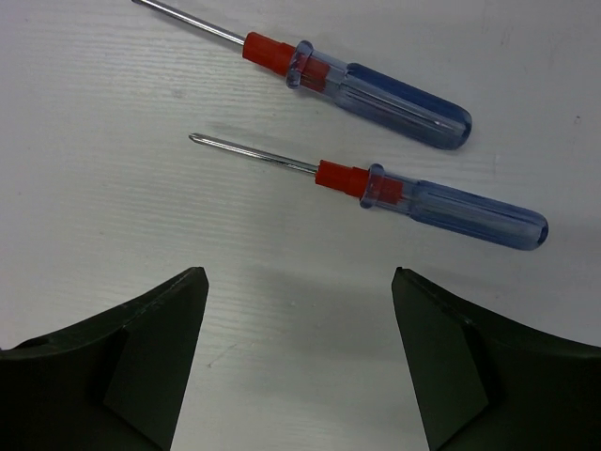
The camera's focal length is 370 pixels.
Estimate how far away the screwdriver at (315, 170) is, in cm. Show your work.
Actual size ≈ 16.6 cm
Edges: (189, 137), (548, 233)
Size in pixels = √((548 − 189)² + (233 − 137)²) = 372 px
Distance from the camera = focal length × actual size ÷ size in pixels = 370 × 16.6 ÷ 372 = 16.5 cm
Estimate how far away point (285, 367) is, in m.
0.197
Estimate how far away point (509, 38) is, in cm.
15.8
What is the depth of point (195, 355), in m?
0.201
